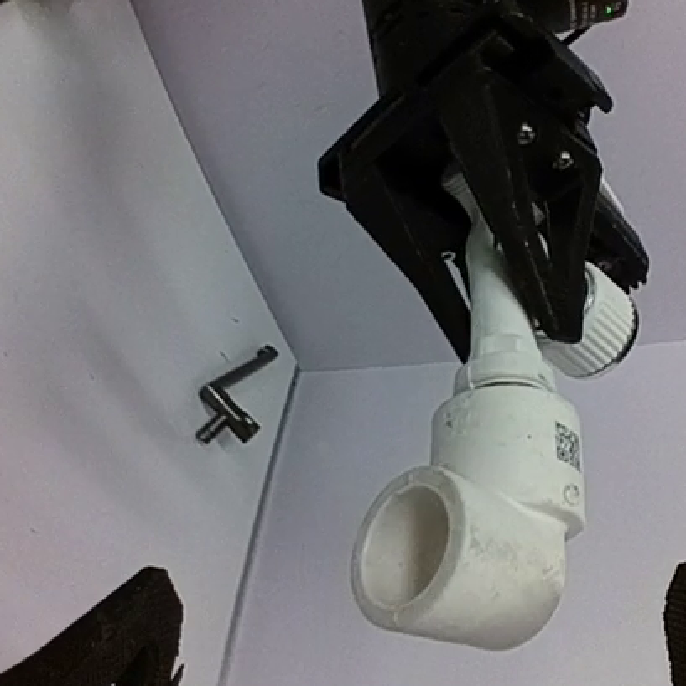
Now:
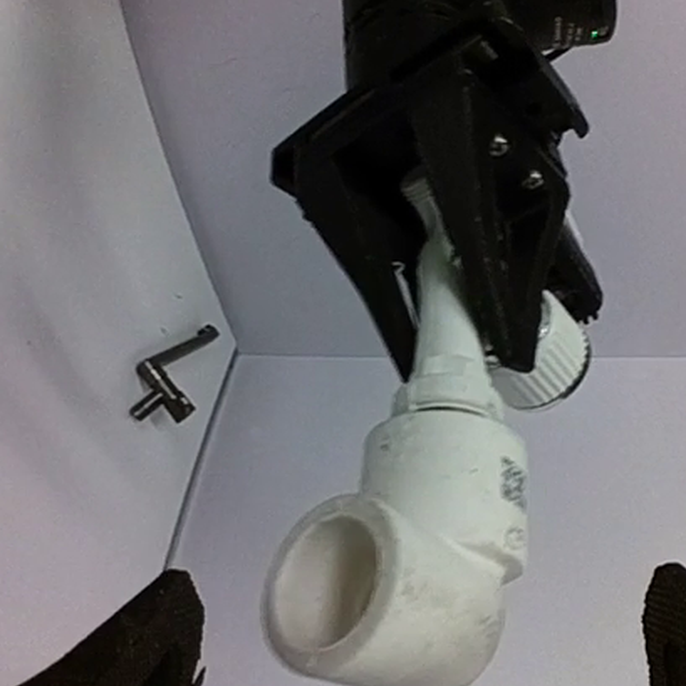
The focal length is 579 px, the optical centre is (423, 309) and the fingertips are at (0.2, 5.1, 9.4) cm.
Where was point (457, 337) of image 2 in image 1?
[506, 317]
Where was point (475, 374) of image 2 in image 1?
[525, 350]
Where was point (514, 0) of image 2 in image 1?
out of view
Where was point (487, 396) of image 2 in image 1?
[538, 369]
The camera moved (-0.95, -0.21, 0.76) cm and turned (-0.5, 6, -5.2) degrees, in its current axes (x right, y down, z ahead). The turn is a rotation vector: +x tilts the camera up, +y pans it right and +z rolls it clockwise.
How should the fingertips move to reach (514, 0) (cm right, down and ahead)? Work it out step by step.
Same point in image 1: out of view, so can't triangulate
Depth ≈ 21.9 cm
Right of the camera ≈ 3.8 cm
Down from the camera ≈ -13.1 cm
Offset = (right, down, depth) − fingertips = (3.8, -13.1, 21.9) − (0.2, 5.1, 9.4) = (3.6, -18.2, 12.5) cm
Between the fingers? no
